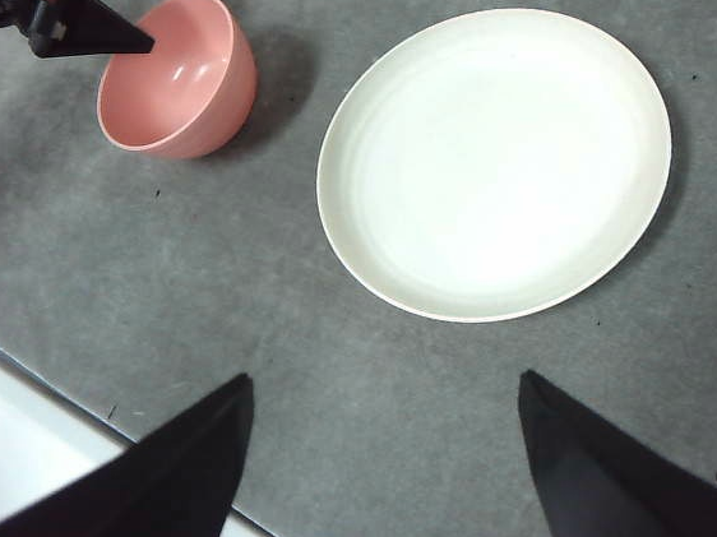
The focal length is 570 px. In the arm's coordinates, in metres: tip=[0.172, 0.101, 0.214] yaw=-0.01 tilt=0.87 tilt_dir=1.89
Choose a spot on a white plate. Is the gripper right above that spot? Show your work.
White plate: at (495, 158)
Spot straight below the gripper: (521, 469)
Error right in the picture ≈ 0.002 m
Error up in the picture ≈ 0.176 m
Picture right, in the arm's axes = (cos(yaw), sin(yaw)) = (cos(-0.01), sin(-0.01)) = (1.000, -0.010)
Picture up, in the arm's axes = (-sin(yaw), cos(yaw)) = (0.010, 1.000)
Move = error right · picture right + error up · picture up = 0.002 · (1.000, -0.010) + 0.176 · (0.010, 1.000) = (0.004, 0.176) m
Target = tip + move = (0.172, 0.101) + (0.004, 0.176) = (0.176, 0.277) m
Length of the move = √(0.004² + 0.176²) = 0.176 m
Lined up (within 0.02 m)? 0.176 ≥ 0.02, so no
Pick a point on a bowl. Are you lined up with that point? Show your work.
Bowl: at (175, 101)
Spot straight below the gripper: (521, 469)
Error right in the picture ≈ -0.233 m
Error up in the picture ≈ 0.267 m
Picture right, in the arm's axes = (cos(yaw), sin(yaw)) = (cos(-0.01), sin(-0.01)) = (1.000, -0.010)
Picture up, in the arm's axes = (-sin(yaw), cos(yaw)) = (0.010, 1.000)
Move = error right · picture right + error up · picture up = -0.233 · (1.000, -0.010) + 0.267 · (0.010, 1.000) = (-0.230, 0.269) m
Target = tip + move = (0.172, 0.101) + (-0.230, 0.269) = (-0.058, 0.370) m
Length of the move = √((-0.230)² + 0.269²) = 0.354 m
Lined up (within 0.02 m)? 0.354 ≥ 0.02, so no
